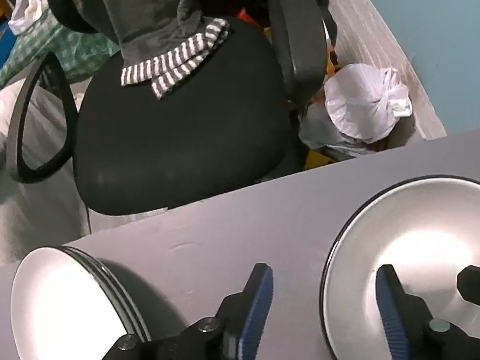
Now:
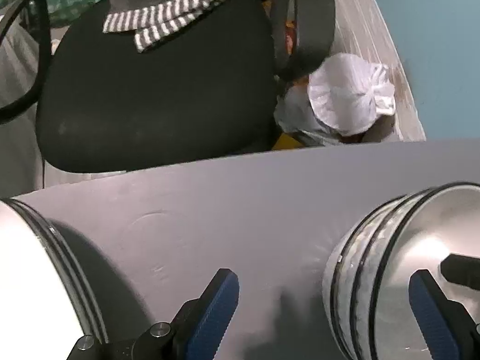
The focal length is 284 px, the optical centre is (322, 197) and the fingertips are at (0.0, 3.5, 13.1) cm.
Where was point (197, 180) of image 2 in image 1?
[226, 210]
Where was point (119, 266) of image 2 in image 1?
[163, 292]
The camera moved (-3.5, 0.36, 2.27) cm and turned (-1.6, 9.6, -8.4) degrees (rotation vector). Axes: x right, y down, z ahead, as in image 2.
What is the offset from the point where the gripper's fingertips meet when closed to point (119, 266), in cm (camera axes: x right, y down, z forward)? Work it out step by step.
Same point in image 1: (163, 292)
Lens distortion: too large to triangulate
Depth ≈ 14.5 cm
Right of the camera ≈ -13.0 cm
Down from the camera ≈ 4.5 cm
From the fingertips = (right, down, depth) − fingertips = (-13.0, 4.5, 14.5) − (0.0, 3.5, 13.1) = (-13.0, 1.0, 1.4) cm
Would the fingertips close on that exact spot? no
